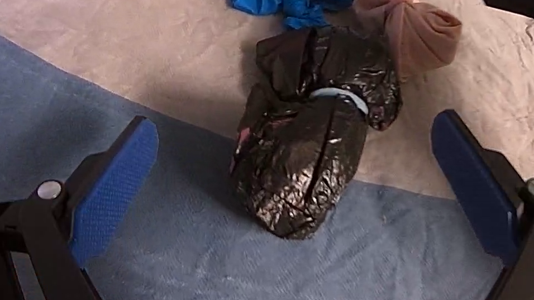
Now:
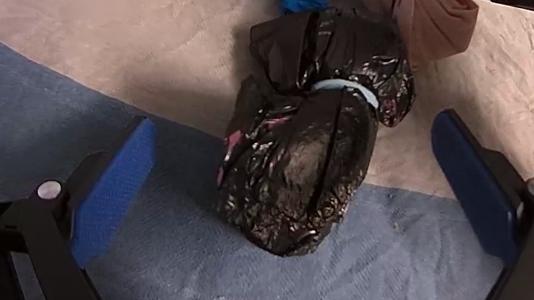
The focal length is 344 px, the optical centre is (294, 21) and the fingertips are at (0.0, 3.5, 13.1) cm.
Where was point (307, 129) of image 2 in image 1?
[305, 129]
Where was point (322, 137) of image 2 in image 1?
[317, 136]
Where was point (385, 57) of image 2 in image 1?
[373, 69]
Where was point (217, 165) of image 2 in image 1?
[228, 157]
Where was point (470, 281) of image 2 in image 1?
[454, 273]
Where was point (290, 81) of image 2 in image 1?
[291, 89]
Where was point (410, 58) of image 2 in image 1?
[399, 70]
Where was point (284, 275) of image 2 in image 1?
[284, 258]
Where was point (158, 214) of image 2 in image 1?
[175, 203]
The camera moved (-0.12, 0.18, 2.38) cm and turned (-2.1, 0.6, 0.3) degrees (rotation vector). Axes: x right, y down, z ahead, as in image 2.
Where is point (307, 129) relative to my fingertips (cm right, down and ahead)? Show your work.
Match in image 1: (305, 129)
Lens distortion: small
Corrected for the turn = (305, 129) rotated by (2.1, -0.6, -0.3) degrees = (302, 115)
Shift in y = 115 − 129 = -14 px
Pixels from centre = 115 − 21 = 94 px
Depth = (focal length × move down − pixels from centre × move ahead) ÷ shift = (344 × 0.18 − 94 × 2.38) ÷ (-14) = (61.92 − 223.72) ÷ (-14) = -161.8 ÷ (-14) = 11.6 cm
Right of the camera ≈ 0.4 cm
Down from the camera ≈ 3.8 cm
Offset = (right, down, depth) − fingertips = (0.4, 3.8, 11.6) − (0.0, 3.5, 13.1) = (0.4, 0.3, -1.5) cm
Between the fingers? yes
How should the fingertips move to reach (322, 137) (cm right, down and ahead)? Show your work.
Match in image 1: (317, 136)
Lens distortion: small
Corrected for the turn = (317, 136) rotated by (2.1, -0.6, -0.3) degrees = (314, 122)
Shift in y = 122 − 137 = -15 px
Pixels from centre = 122 − 21 = 101 px
Depth = (focal length × move down − pixels from centre × move ahead) ÷ shift = (344 × 0.18 − 101 × 2.38) ÷ (-15) = (61.92 − 240.38) ÷ (-15) = -178.46 ÷ (-15) = 11.9 cm
Right of the camera ≈ 1.0 cm
Down from the camera ≈ 4.2 cm
Offset = (right, down, depth) − fingertips = (1.0, 4.2, 11.9) − (0.0, 3.5, 13.1) = (1.0, 0.7, -1.2) cm
Between the fingers? yes
